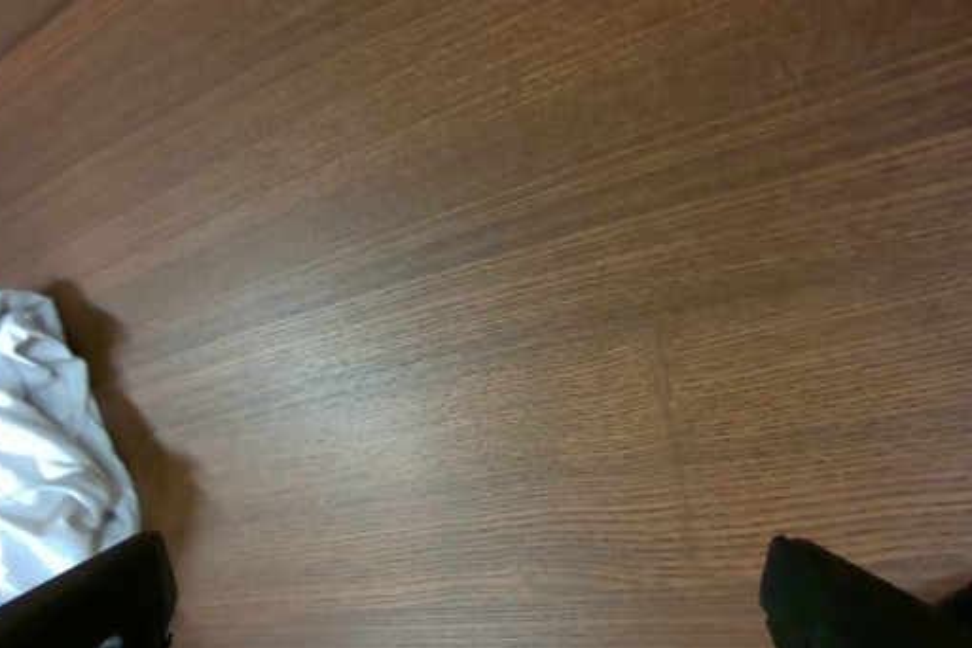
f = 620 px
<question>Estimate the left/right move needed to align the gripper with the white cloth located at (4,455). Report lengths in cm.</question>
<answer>27.2 centimetres left</answer>
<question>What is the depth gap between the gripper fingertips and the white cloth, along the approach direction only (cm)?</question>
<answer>~21.3 centimetres</answer>
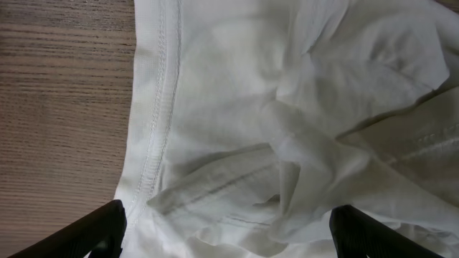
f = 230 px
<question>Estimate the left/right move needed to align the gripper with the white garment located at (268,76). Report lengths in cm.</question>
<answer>1.9 centimetres right</answer>
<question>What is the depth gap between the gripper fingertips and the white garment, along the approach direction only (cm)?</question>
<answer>~3.8 centimetres</answer>
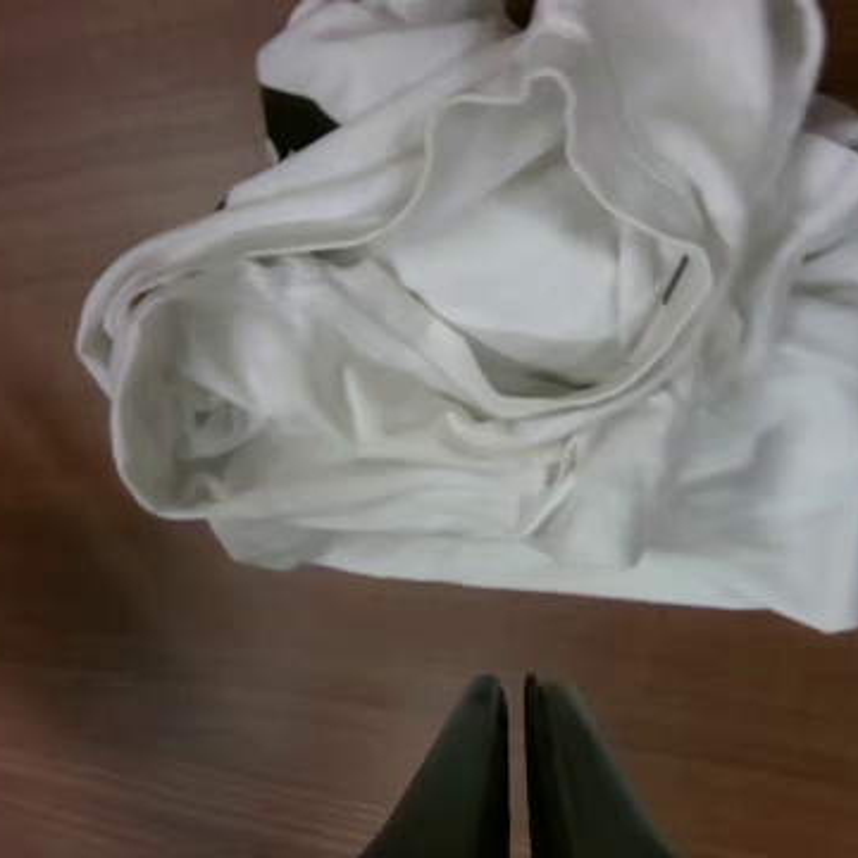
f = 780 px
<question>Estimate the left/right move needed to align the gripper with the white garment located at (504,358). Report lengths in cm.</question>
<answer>0.8 centimetres left</answer>
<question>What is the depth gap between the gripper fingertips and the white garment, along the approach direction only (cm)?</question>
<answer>~12.5 centimetres</answer>
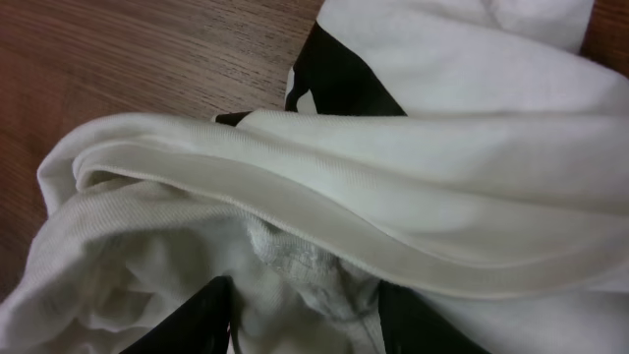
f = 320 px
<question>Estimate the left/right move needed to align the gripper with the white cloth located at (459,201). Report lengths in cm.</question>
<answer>3.6 centimetres right</answer>
